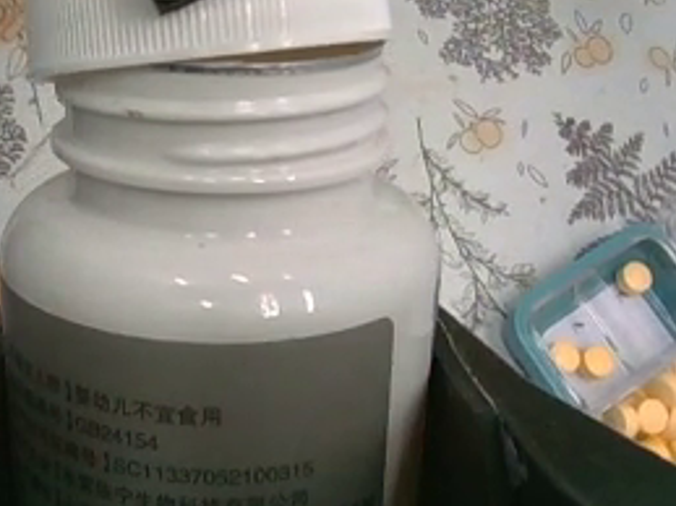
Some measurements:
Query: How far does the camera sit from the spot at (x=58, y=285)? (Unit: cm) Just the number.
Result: 10.0
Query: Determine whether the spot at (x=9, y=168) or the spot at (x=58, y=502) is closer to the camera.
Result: spot at (x=58, y=502)
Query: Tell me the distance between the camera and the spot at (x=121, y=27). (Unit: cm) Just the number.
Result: 9.4
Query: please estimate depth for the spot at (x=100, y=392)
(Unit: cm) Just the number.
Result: 10.0
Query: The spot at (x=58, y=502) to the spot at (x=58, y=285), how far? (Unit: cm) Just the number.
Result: 2.4
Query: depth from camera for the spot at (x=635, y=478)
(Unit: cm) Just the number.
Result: 8.7
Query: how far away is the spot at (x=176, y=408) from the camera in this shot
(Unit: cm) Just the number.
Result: 9.9
